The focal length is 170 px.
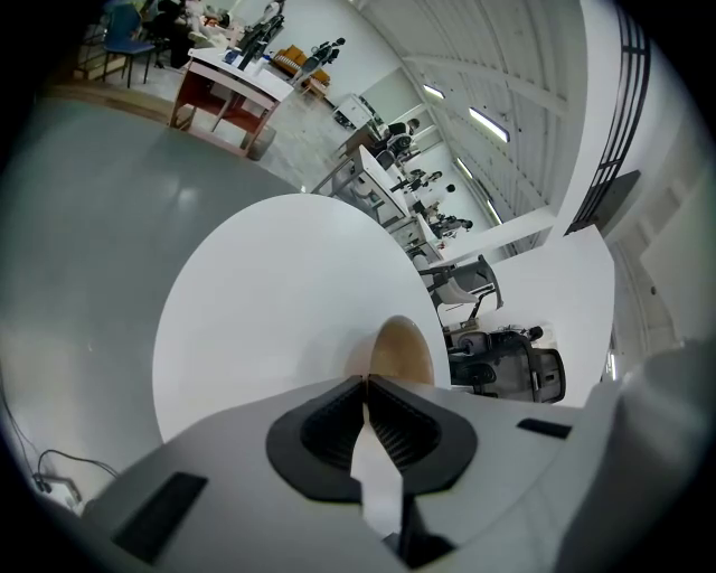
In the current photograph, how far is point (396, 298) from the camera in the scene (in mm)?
288

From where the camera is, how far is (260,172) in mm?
897

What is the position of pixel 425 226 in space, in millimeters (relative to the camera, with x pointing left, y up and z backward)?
(-875, 850, -2120)

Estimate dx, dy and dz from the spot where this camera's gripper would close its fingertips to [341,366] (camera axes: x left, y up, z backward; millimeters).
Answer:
(26, -21, -45)

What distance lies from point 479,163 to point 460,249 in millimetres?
3545

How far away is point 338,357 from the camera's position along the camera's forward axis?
156mm

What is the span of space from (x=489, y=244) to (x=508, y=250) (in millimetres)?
2665

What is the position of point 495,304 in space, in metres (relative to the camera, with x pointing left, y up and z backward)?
(-1.583, -0.180, -1.689)

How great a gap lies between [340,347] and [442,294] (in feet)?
3.926

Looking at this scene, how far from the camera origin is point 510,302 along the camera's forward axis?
91.17 inches

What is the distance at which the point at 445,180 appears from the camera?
444.1 cm

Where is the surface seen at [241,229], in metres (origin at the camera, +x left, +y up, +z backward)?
(0.096, 0.048, -0.115)

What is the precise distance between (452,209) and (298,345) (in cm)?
557.3

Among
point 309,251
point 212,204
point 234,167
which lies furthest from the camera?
point 234,167

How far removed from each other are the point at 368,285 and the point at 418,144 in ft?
23.245

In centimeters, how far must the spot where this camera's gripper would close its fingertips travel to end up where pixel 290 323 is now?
7.3

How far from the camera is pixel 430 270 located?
120.1cm

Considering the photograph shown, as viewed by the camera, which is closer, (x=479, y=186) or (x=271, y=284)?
(x=271, y=284)

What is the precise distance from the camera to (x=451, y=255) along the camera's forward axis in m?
2.379

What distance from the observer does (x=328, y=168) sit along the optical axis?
2.188 metres

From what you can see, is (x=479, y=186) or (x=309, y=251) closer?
(x=309, y=251)

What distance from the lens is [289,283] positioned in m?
0.140

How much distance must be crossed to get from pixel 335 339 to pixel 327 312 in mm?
28

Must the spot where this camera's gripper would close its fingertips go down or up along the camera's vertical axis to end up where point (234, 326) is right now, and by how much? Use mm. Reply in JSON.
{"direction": "up", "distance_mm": 29}

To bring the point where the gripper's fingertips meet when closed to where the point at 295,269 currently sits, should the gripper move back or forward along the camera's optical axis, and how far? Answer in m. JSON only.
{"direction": "forward", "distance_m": 0.040}

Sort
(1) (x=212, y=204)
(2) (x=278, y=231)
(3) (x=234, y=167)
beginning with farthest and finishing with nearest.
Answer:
(3) (x=234, y=167) → (1) (x=212, y=204) → (2) (x=278, y=231)

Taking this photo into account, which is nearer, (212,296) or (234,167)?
(212,296)
